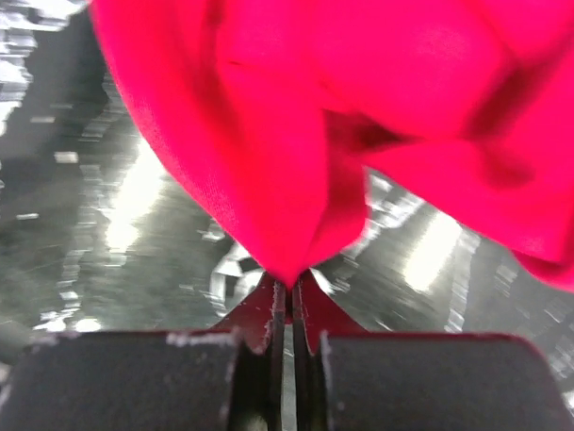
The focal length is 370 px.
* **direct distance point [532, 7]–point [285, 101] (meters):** 0.080
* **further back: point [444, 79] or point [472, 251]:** point [472, 251]
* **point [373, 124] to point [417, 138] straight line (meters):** 0.015
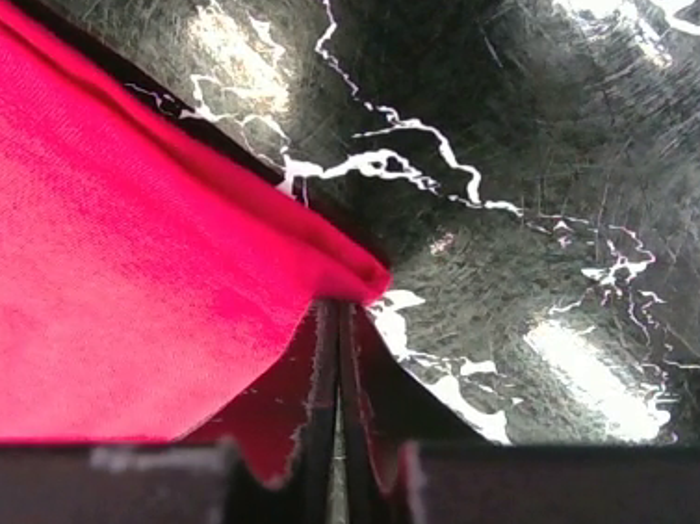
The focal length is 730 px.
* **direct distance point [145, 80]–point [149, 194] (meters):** 0.022
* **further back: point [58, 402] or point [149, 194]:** point [58, 402]
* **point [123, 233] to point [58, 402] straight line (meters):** 0.061
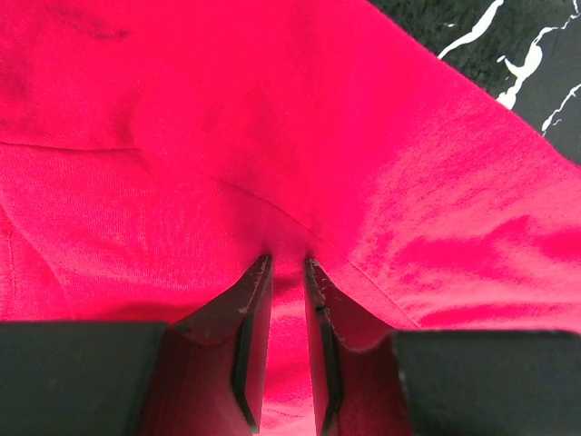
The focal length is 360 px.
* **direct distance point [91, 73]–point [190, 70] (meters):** 0.029
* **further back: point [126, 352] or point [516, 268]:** point [516, 268]
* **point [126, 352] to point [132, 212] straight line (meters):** 0.105
